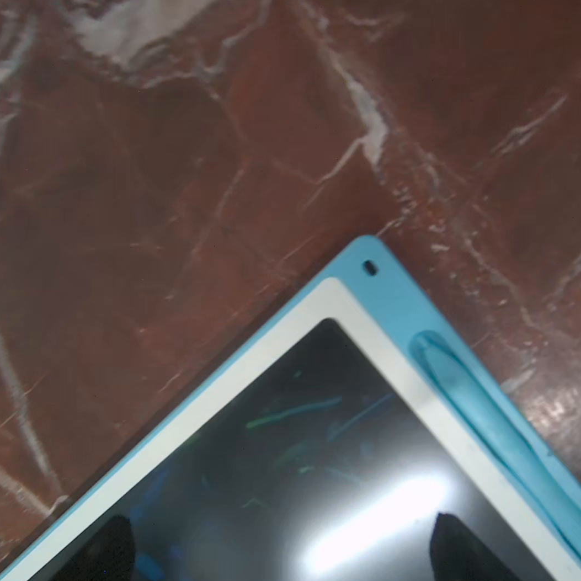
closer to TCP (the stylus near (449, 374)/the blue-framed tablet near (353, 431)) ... blue-framed tablet
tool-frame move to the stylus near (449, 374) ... right 2.0 inches / up 0.9 inches / forward 1.4 inches
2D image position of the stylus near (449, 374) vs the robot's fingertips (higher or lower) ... higher
